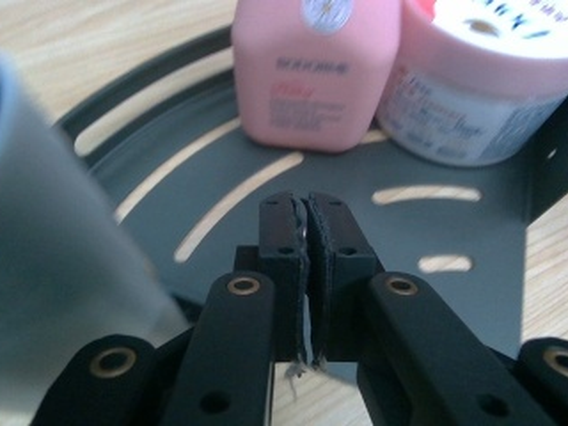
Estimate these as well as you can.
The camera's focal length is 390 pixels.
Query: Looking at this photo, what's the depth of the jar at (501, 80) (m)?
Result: 0.16 m
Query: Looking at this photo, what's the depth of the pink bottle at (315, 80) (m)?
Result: 0.16 m
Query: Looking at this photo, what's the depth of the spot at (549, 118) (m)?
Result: 0.20 m
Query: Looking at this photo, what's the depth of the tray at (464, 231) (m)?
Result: 0.19 m
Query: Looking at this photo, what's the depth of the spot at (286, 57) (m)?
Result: 0.16 m
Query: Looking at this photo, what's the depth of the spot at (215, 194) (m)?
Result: 0.20 m
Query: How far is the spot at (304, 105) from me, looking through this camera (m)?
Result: 0.18 m
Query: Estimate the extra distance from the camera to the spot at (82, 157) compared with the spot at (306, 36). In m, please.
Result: 0.04 m
